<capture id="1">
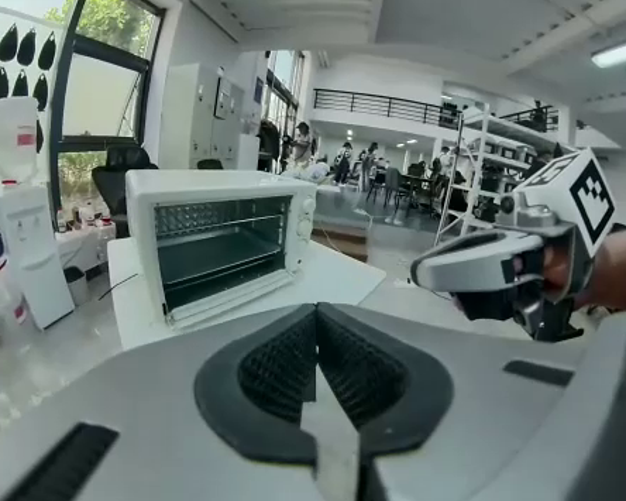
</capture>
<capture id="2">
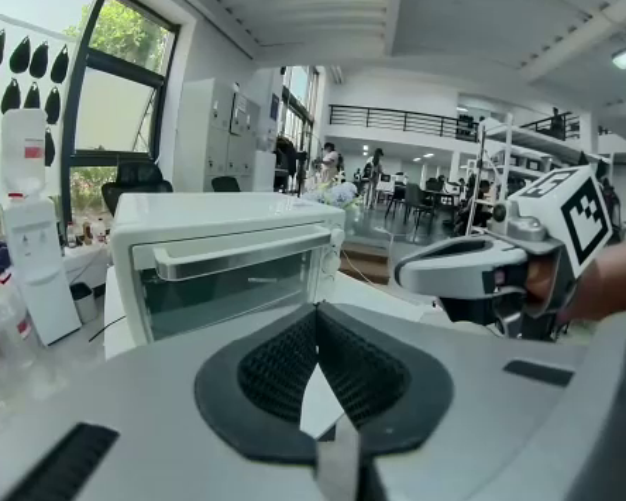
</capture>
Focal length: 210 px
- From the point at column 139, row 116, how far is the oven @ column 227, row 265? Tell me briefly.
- Straight line: 2.44m.
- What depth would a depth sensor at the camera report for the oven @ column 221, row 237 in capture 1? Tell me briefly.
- 0.62m from the camera.
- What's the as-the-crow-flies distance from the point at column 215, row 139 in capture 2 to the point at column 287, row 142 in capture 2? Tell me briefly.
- It's about 2.34m.
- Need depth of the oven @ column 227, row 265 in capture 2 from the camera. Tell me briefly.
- I'd estimate 0.26m.
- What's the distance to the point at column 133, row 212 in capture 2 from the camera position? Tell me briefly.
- The camera is 0.25m from the point at column 133, row 212 in capture 2.
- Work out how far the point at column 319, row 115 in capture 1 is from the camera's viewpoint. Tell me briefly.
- The camera is 4.35m from the point at column 319, row 115 in capture 1.
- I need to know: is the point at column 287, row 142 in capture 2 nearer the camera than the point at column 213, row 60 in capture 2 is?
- no
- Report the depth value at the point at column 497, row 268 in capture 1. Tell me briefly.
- It's roughly 0.13m from the lens.
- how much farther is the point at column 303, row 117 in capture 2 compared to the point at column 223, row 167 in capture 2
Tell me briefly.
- Depth difference is 2.21m.
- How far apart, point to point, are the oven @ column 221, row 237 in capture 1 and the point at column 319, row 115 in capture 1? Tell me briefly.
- Estimated: 4.90m.
